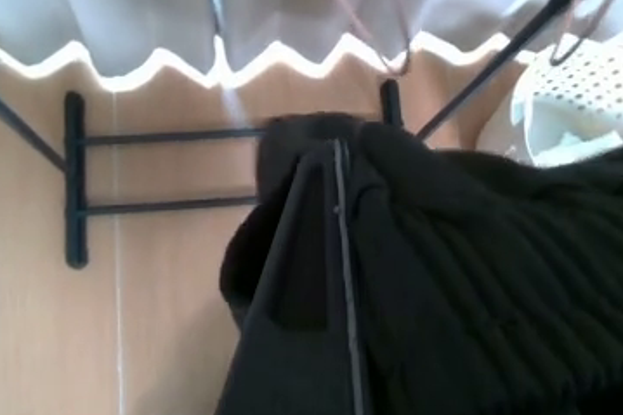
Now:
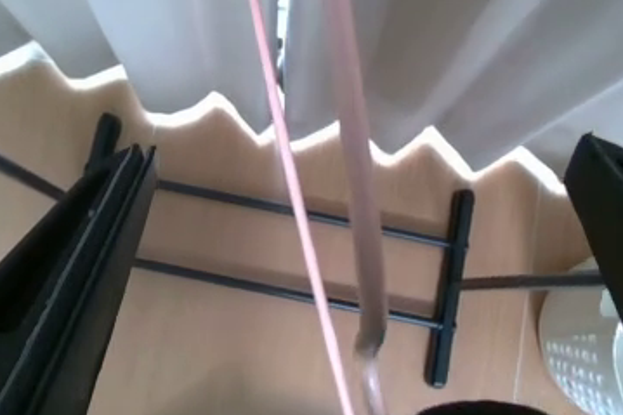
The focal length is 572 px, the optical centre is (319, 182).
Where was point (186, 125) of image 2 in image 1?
[141, 85]
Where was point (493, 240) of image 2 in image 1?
[421, 114]
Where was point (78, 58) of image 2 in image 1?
[38, 42]
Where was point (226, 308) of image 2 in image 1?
[219, 225]
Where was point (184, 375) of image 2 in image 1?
[200, 289]
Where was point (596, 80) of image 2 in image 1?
out of view
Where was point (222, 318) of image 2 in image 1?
[218, 235]
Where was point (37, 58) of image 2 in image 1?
out of view
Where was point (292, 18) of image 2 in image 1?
out of view
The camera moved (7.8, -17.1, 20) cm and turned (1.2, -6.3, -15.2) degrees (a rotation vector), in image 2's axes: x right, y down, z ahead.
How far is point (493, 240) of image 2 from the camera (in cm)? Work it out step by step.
Match in image 1: (421, 114)
Lens distortion: small
Corrected for the turn = (421, 114) rotated by (-1.2, 6.3, 15.2) degrees = (500, 163)
Shift in y = 163 - 240 = -77 px
Pixels from centre = 163 - 182 = -19 px
Depth = (focal length * move down - pixels from centre * move ahead) / shift = (572 * (-17.1) - (-19) * 20) / (-77) = (-9781.2 - (-380)) / (-77) = -9401.2 / (-77) = 122.1 cm
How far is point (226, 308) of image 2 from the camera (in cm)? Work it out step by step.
Match in image 1: (219, 225)
Lens distortion: small
Corrected for the turn = (219, 225) rotated by (-1.2, 6.3, 15.2) degrees = (273, 217)
Shift in y = 217 - 308 = -91 px
Pixels from centre = 217 - 182 = 35 px
Depth = (focal length * move down - pixels from centre * move ahead) / shift = (572 * (-17.1) - 35 * 20) / (-91) = (-9781.2 - 700) / (-91) = -10481.2 / (-91) = 115.2 cm
